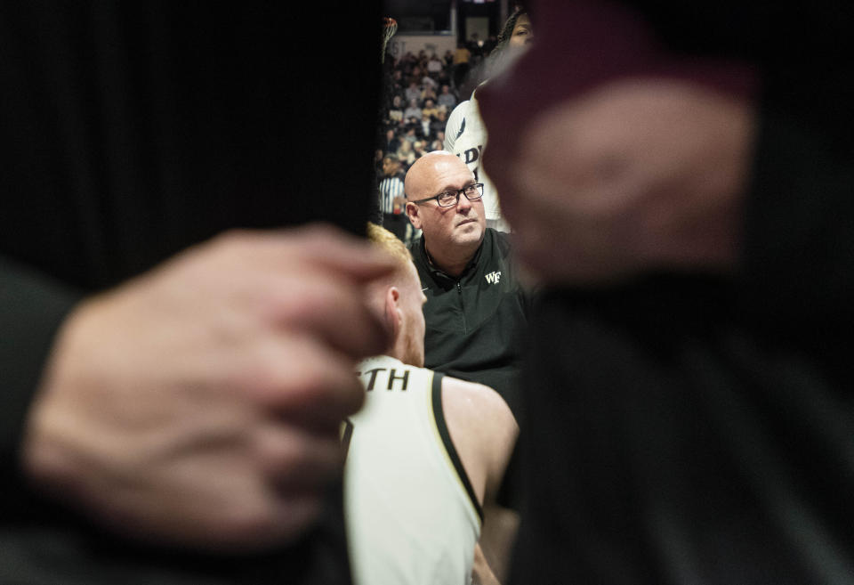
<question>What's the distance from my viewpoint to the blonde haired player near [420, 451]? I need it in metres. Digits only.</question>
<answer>1.652</answer>
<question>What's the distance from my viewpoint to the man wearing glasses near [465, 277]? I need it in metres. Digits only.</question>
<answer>2.329</answer>
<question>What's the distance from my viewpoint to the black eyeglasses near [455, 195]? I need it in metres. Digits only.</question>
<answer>2.412</answer>
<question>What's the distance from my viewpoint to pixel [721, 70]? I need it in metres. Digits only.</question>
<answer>0.895</answer>
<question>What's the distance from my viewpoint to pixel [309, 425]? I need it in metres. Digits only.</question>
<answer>0.849</answer>
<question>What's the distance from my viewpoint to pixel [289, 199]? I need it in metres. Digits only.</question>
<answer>0.903</answer>
